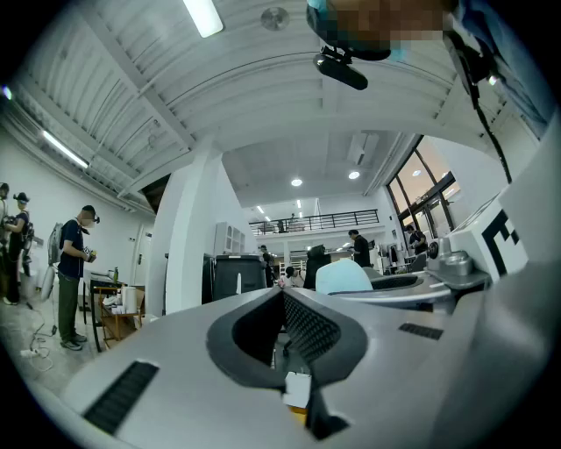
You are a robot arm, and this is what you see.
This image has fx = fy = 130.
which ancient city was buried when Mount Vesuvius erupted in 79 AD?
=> Pompeii was buried by that eruption, along with nearby towns like Herculaneum.
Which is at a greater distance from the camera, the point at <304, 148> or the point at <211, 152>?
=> the point at <304, 148>
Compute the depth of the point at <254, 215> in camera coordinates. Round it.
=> 755 cm
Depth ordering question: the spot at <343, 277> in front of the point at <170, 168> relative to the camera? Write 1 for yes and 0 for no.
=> 1
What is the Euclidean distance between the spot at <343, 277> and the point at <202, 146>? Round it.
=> 193 cm
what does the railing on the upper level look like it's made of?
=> It looks like dark metal bars.
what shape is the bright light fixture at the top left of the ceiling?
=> It's a long rectangle with rounded corners.
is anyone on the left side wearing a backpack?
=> Yes, someone is.
